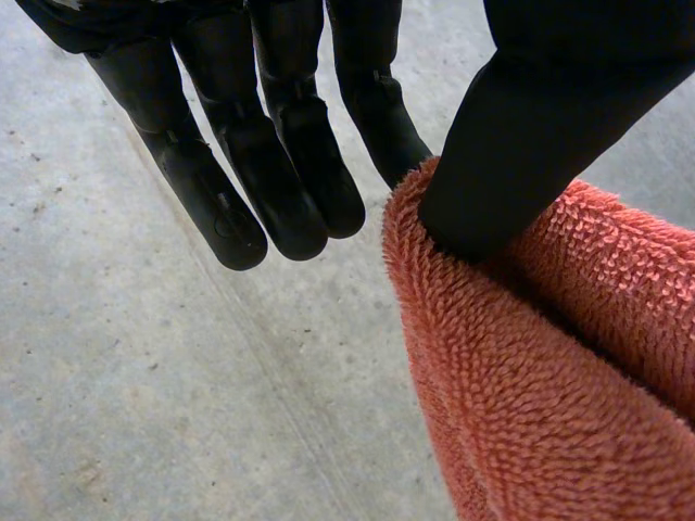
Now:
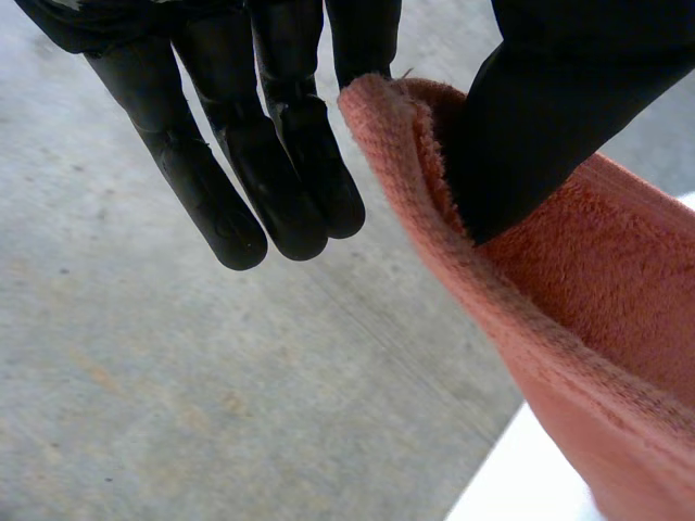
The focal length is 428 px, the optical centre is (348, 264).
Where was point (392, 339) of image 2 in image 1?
[324, 445]
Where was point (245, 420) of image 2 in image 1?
[97, 505]
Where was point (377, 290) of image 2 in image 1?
[322, 379]
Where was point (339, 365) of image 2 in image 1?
[247, 461]
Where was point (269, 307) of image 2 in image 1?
[186, 363]
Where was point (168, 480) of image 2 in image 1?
out of view
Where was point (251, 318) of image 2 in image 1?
[159, 370]
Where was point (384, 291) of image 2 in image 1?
[331, 383]
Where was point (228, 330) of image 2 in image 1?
[125, 377]
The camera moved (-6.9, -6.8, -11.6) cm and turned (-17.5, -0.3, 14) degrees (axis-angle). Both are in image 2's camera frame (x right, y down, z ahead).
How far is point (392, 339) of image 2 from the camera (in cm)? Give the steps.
In image 1: (324, 445)
Lens distortion: small
With the camera's turn undone = (324, 445) rotated by (17.5, 0.3, -14) degrees = (354, 306)
Disparity in x = 354 - 392 = -38 px
Pixels from centre = 354 - 348 = 6 px
Depth = (focal length * move right - pixels from centre * move ahead) / disparity = (428 * (-6.9) - 6 * (-11.6)) / (-38) = (-2953.2 - (-69.6)) / (-38) = -2883.6 / (-38) = 75.9 cm
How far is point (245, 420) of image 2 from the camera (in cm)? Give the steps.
In image 1: (97, 505)
Lens distortion: small
With the camera's turn undone = (97, 505) rotated by (17.5, 0.3, -14) degrees = (174, 399)
Disparity in x = 174 - 245 = -71 px
Pixels from centre = 174 - 348 = -174 px
Depth = (focal length * move right - pixels from centre * move ahead) / disparity = (428 * (-6.9) - (-174) * (-11.6)) / (-71) = (-2953.2 - 2018.4) / (-71) = -4971.6 / (-71) = 70.0 cm
